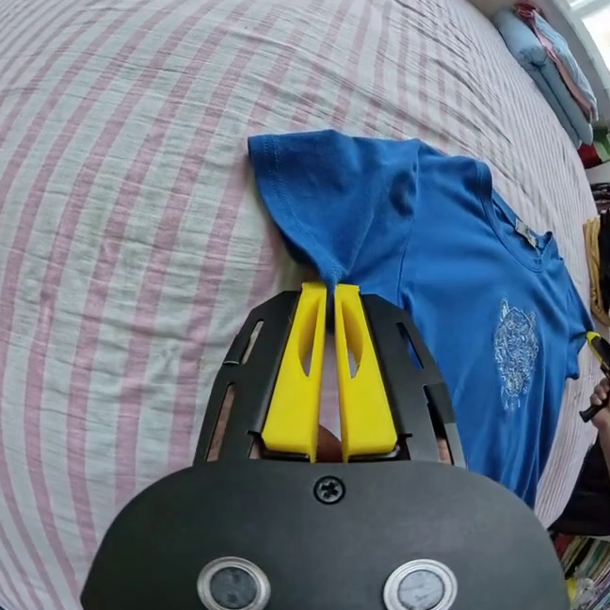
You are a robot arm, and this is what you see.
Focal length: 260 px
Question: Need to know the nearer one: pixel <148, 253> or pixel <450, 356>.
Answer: pixel <148, 253>

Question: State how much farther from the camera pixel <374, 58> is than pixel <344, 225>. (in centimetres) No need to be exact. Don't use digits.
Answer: five centimetres

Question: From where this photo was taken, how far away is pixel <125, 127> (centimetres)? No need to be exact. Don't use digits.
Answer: eighteen centimetres

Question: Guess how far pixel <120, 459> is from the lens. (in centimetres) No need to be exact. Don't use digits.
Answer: seventeen centimetres

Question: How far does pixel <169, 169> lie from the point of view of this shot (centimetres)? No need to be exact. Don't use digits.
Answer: twenty centimetres

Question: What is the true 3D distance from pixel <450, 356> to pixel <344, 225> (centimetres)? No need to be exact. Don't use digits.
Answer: twenty centimetres

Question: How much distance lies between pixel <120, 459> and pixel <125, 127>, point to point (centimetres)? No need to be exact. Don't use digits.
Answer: thirty centimetres

